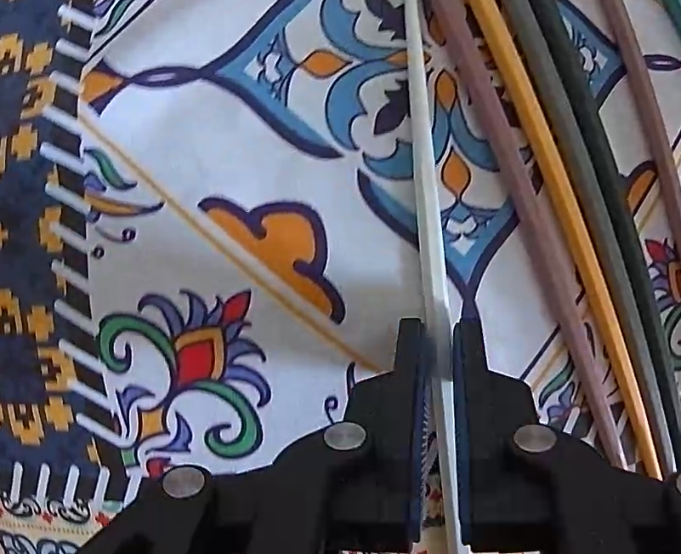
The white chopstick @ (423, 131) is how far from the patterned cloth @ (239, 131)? 4.7 cm
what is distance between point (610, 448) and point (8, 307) 17.6 cm
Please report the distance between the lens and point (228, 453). 13.1 cm
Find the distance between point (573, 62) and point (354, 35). 6.1 cm
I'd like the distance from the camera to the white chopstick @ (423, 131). 12.7 cm
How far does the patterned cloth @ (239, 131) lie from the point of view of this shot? 12.6 cm
